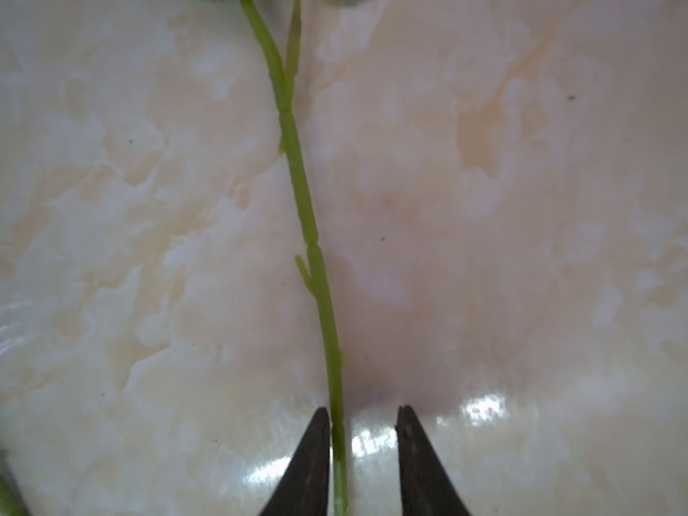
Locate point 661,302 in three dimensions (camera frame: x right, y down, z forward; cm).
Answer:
(10.2, 1.3, 8.6)

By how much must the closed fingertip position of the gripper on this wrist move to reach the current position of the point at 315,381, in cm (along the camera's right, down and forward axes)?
(-1.5, -1.0, 0.9)

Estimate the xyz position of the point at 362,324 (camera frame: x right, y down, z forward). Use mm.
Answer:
(7, 22, 99)

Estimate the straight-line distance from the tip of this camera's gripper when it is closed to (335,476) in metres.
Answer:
0.028

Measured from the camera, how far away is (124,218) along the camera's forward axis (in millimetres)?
105

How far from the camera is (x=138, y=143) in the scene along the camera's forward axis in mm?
101

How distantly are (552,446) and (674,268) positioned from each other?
0.221 feet

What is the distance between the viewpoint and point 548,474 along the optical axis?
97 mm

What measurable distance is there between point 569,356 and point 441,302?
0.046 metres

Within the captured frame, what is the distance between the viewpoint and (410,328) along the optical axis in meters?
0.097

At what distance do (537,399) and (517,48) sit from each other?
0.106 m

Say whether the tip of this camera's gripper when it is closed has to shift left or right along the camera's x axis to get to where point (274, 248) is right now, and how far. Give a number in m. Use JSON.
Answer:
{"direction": "left", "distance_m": 0.028}

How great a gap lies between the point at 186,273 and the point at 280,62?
2.84 inches

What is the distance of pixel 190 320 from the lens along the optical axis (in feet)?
0.349

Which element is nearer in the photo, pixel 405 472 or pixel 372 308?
pixel 405 472

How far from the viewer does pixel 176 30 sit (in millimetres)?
95

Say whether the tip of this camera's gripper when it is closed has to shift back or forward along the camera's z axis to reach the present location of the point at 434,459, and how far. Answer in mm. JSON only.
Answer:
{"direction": "back", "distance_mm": 25}

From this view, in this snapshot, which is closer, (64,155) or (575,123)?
(575,123)

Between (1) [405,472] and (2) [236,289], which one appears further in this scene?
(2) [236,289]

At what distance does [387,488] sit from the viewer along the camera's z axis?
105mm

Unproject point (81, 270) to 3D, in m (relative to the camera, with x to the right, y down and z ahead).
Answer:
(-0.094, 0.004, 0.109)

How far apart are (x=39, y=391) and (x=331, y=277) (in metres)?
0.121

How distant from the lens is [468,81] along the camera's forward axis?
0.283 feet

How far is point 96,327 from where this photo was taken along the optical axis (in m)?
0.111
